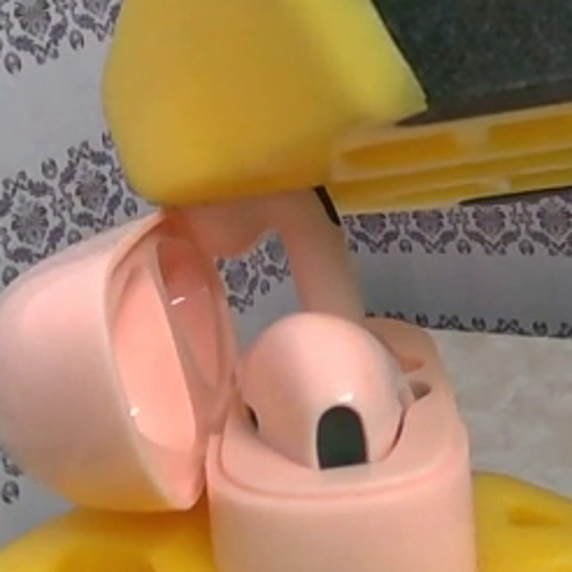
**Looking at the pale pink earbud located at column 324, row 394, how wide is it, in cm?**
Around 1.3 cm across.

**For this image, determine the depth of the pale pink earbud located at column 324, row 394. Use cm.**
It's about 6.7 cm away.

